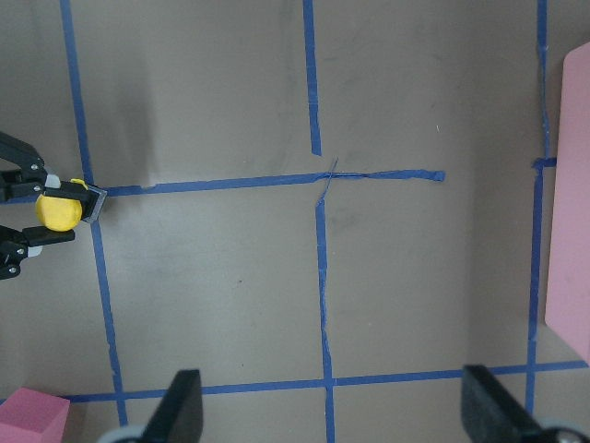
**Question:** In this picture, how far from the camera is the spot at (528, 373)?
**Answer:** Roughly 49.2 cm

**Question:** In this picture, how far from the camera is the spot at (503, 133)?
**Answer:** Roughly 44.7 cm

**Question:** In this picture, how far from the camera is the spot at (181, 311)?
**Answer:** Roughly 47.8 cm

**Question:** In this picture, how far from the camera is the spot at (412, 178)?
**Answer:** Roughly 45.5 cm

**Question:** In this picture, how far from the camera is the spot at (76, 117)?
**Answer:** Roughly 44.2 cm

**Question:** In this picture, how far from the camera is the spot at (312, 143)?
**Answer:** Roughly 44.8 cm

